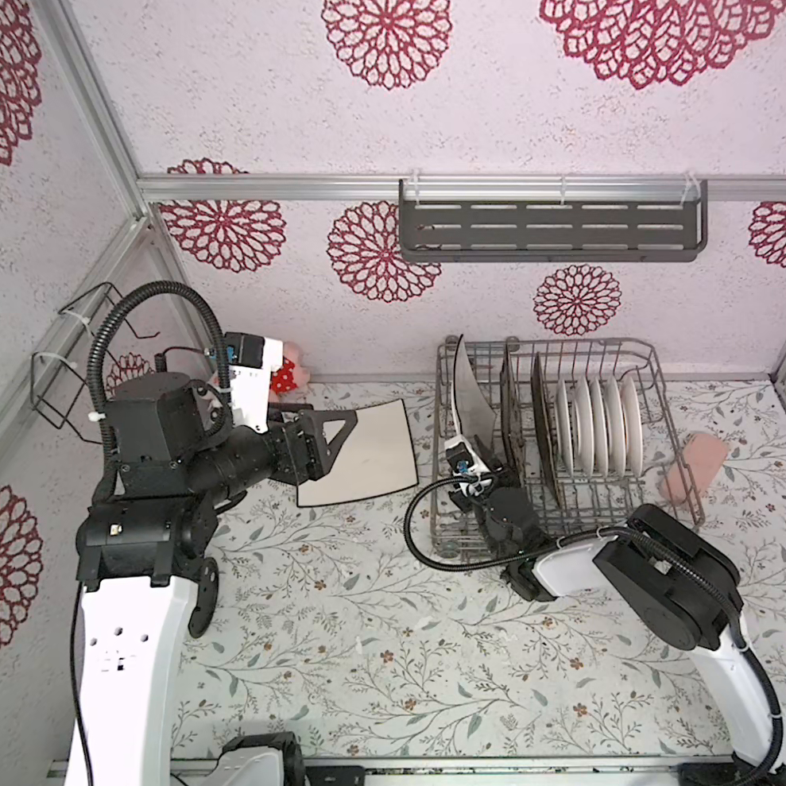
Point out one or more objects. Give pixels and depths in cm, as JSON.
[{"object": "grey wire dish rack", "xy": [578, 475], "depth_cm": 107.7}, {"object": "pink sponge", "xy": [703, 454], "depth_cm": 109.6}]
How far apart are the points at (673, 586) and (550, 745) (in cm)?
35.6
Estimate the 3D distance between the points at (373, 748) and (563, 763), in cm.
25.4
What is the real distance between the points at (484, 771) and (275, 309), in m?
0.87
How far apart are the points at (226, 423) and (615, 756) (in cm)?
65.3
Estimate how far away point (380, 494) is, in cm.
103.4
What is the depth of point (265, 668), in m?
0.86
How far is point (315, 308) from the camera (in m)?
1.15
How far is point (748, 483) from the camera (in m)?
1.07
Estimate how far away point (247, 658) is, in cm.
87.2
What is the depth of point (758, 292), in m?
1.13
